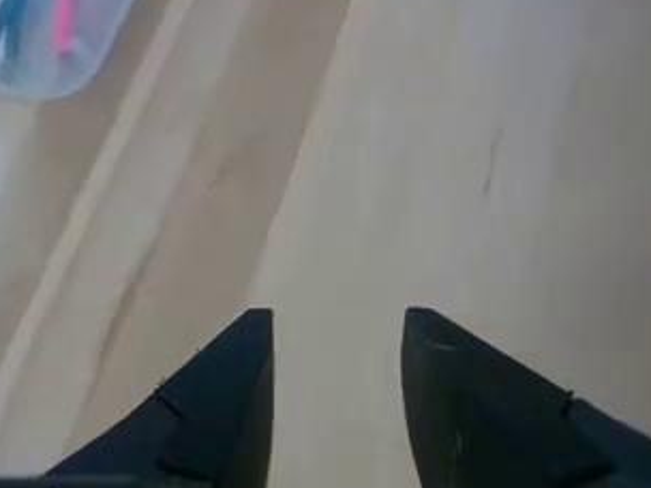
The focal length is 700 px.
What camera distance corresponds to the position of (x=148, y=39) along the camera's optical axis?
334 millimetres

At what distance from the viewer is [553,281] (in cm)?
23.3

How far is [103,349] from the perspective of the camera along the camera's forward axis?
0.875 feet

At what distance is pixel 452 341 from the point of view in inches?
3.67

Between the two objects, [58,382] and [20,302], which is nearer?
[58,382]

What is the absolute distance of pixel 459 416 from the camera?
80 millimetres

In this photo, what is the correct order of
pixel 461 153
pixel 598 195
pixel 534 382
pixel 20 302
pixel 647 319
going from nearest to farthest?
pixel 534 382 < pixel 647 319 < pixel 598 195 < pixel 461 153 < pixel 20 302

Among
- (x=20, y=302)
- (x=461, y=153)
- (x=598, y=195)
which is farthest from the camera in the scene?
(x=20, y=302)

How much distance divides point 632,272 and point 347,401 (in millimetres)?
100

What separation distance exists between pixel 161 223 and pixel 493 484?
0.761ft

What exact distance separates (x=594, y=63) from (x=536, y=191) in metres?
0.057

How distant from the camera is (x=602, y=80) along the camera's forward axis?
0.852 feet

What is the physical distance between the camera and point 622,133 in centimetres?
24.9

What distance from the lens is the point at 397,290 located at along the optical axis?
9.68 inches

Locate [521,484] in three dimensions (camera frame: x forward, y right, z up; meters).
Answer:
(0.066, 0.018, -0.022)

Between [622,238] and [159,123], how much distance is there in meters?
0.195

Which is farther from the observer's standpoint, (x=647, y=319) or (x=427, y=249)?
(x=427, y=249)

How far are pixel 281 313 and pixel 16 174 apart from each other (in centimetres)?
15.8

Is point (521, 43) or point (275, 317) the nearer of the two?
point (275, 317)

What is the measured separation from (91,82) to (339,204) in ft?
0.499

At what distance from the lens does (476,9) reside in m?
0.288

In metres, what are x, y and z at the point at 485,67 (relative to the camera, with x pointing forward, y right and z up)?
(0.275, 0.062, 0.069)

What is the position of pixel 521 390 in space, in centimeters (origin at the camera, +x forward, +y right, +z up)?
(7.8, 2.1, -1.6)
